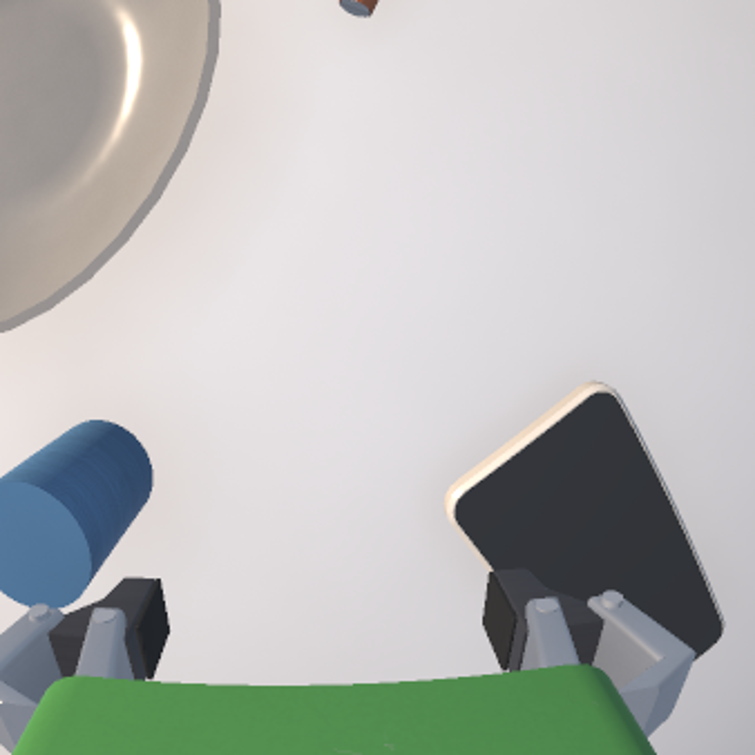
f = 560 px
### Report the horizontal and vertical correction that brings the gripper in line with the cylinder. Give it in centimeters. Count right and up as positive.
(-6.1, +1.9)

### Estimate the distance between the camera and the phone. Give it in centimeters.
17.2

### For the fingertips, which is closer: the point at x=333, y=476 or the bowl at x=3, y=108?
point at x=333, y=476

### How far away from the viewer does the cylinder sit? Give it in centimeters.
11.8

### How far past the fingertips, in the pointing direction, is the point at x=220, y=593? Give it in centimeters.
5.9

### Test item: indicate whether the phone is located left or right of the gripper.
right

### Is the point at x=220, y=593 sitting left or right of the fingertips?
left

